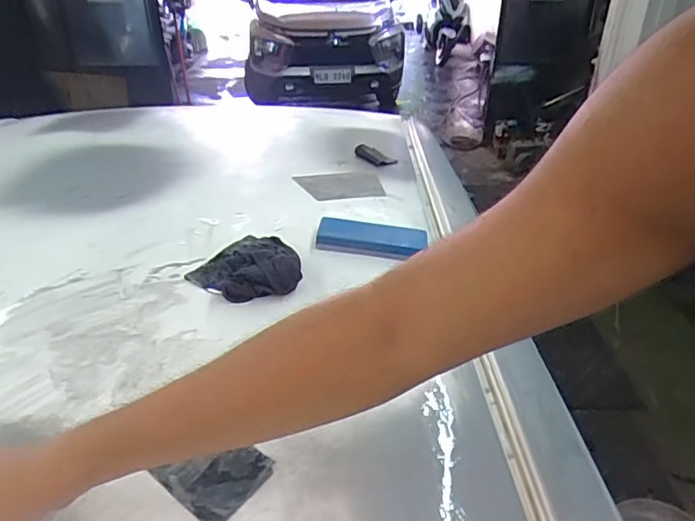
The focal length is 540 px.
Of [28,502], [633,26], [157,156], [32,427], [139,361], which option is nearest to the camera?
[28,502]

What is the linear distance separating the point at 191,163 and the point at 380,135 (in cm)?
44.1

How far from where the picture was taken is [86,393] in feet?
1.631

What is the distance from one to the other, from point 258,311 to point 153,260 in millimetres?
171

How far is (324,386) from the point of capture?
1.201 ft

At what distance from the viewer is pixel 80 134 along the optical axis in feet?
3.388

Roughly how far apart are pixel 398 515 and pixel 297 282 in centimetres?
27.3

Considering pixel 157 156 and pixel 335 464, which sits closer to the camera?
pixel 335 464

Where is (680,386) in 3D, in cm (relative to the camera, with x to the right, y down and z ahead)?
(127.6, 48.4, 207.2)

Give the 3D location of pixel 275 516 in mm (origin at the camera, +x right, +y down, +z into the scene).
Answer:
(-56, 198, 418)

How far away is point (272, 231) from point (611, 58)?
232.3 centimetres

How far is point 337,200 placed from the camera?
816mm

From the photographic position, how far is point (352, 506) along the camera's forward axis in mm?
429

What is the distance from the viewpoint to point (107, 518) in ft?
1.337

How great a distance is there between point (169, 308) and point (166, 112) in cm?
78.3

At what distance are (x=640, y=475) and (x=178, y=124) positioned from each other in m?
1.934

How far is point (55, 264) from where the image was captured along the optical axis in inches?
25.04

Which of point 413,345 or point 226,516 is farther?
point 226,516

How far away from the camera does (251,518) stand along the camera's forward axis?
41.5 cm

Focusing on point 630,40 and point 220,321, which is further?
point 630,40

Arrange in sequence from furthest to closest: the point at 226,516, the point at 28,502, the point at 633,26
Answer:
the point at 633,26 → the point at 226,516 → the point at 28,502

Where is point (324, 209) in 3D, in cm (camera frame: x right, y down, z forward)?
(-3.4, -7.5, 79.3)

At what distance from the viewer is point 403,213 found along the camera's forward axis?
81.6 cm
